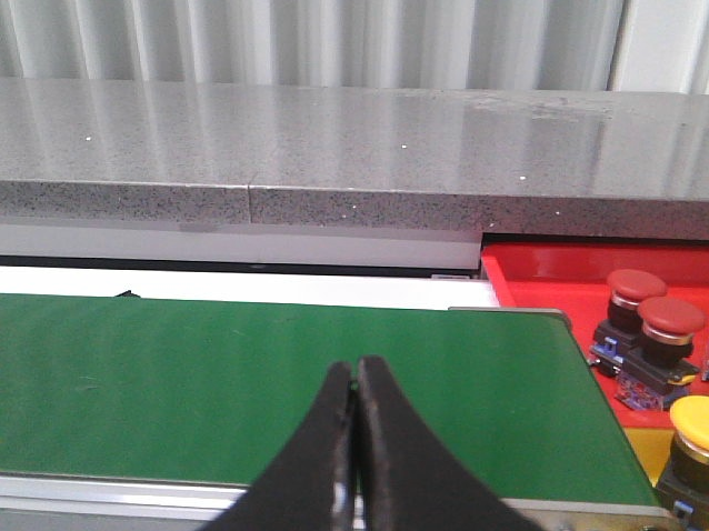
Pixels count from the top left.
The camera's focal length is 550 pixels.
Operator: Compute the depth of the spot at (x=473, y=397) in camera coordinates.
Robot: Around 286 mm.
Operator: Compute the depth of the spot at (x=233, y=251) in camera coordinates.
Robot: Around 549 mm.
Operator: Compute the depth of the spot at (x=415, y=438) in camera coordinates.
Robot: Around 82 mm.
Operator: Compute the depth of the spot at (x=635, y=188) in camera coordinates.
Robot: Around 508 mm.
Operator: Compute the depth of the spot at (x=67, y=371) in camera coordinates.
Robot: Around 302 mm.
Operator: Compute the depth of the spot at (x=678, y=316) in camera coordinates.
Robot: Around 340 mm.
